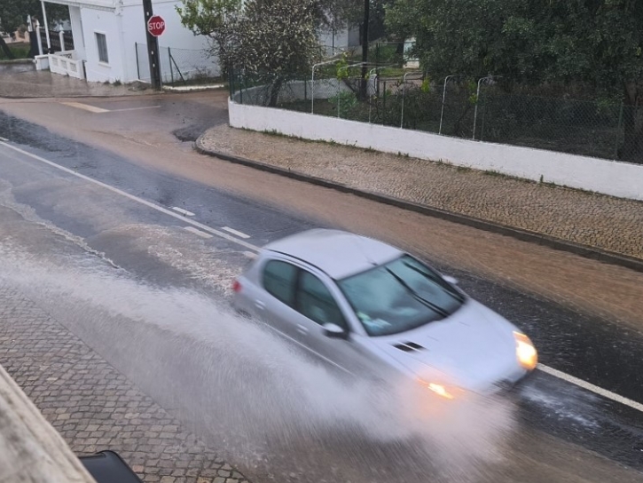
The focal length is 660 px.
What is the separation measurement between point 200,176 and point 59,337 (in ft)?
27.1

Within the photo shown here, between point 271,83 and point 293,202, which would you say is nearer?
point 293,202

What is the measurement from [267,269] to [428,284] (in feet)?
5.90

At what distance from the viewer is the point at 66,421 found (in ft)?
21.1

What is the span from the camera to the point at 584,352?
23.8 feet

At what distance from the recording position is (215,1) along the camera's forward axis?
2730 centimetres

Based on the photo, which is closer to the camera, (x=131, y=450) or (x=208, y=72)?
(x=131, y=450)

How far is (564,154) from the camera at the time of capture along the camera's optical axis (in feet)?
41.7

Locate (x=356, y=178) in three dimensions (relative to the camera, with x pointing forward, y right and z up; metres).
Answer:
(14.86, 0.78, 1.41)

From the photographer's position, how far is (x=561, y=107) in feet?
43.8

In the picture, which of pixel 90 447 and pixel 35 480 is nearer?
pixel 35 480

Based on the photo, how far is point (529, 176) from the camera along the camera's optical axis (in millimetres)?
13704

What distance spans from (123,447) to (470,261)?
19.3ft

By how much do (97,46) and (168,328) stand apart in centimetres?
2945

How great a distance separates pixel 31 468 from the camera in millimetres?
2402

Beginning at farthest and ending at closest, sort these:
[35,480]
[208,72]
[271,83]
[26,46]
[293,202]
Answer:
[26,46]
[208,72]
[271,83]
[293,202]
[35,480]

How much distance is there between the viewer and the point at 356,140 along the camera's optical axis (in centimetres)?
1784

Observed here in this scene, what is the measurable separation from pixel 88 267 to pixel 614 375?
743 cm

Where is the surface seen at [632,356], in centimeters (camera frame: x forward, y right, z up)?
(705, 335, -124)

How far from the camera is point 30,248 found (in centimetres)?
1095

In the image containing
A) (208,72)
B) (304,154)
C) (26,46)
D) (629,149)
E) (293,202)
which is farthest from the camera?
(26,46)

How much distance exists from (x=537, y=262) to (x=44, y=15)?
37.4 metres

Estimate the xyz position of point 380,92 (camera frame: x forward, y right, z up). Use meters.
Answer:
(18.22, 1.64, 4.11)
